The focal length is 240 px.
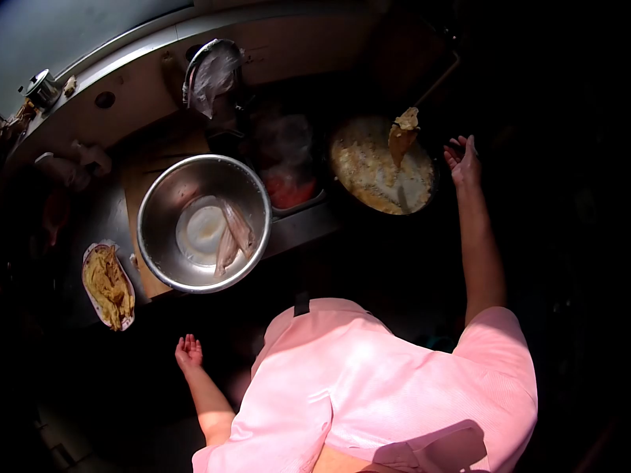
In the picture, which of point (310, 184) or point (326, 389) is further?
point (310, 184)

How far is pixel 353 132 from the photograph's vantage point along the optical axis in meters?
0.700

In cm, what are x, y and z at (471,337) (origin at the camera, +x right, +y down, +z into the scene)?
(21.2, 13.3, 25.3)

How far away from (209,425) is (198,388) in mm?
130

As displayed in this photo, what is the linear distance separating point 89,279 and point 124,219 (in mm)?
233

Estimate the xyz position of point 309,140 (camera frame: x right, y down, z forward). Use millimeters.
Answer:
(-14, -311, 747)

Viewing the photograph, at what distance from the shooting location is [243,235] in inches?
24.80

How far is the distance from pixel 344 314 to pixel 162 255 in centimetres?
47.9

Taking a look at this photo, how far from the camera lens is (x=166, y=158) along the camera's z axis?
0.653 metres

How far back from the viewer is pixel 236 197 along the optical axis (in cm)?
65.9

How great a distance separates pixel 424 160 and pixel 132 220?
0.969m

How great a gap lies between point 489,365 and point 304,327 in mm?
300

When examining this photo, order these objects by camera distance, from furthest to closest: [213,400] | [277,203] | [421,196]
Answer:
[277,203]
[421,196]
[213,400]

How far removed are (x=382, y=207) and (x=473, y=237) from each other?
314mm

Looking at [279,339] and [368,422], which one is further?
[279,339]

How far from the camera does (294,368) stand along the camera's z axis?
28.7 centimetres

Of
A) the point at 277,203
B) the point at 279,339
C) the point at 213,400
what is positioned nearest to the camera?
the point at 279,339

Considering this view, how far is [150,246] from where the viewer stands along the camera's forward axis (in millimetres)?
526

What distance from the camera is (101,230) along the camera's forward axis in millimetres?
683

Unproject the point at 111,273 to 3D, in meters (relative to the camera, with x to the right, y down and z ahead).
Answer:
(-0.589, 0.111, 0.517)

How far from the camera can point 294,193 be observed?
2.641 feet

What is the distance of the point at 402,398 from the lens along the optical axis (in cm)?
19.1

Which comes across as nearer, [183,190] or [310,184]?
[183,190]
